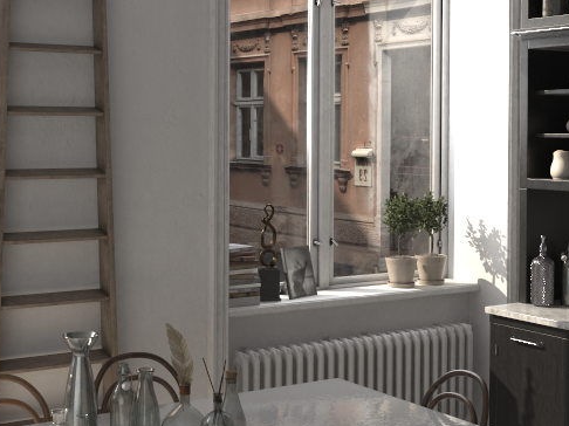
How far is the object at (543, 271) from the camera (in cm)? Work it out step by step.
Edge pixels: (542, 235), (542, 306)
Actual size ~ 35.7 cm
Apparent size = 306 - 235 = 71 px
Focal length ~ 1040 px
Distance from the camera = focal length * actual size / apparent size = 1040 * 35.7 / 71 = 522.9 cm
